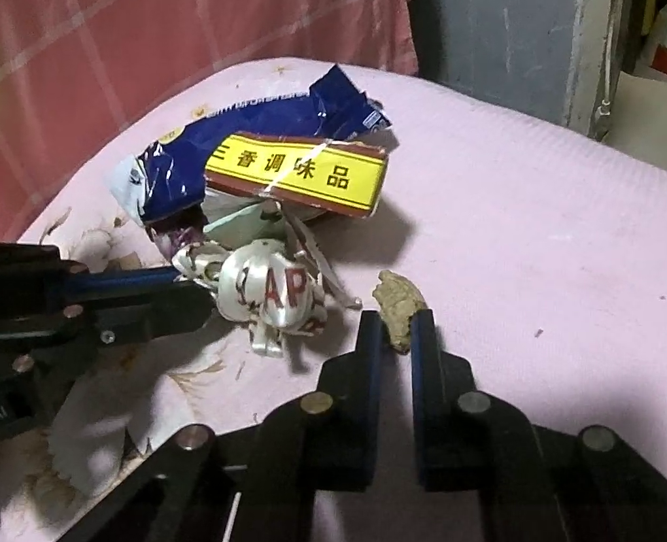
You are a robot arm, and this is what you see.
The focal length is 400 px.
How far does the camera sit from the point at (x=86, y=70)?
9 in
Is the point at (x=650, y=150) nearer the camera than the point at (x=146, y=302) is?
no
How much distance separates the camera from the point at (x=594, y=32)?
14 in
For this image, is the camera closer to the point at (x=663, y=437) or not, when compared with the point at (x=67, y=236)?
yes
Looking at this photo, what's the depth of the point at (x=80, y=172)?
10 in
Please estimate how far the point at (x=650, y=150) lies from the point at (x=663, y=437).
40 in
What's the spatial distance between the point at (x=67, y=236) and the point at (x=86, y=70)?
5 in
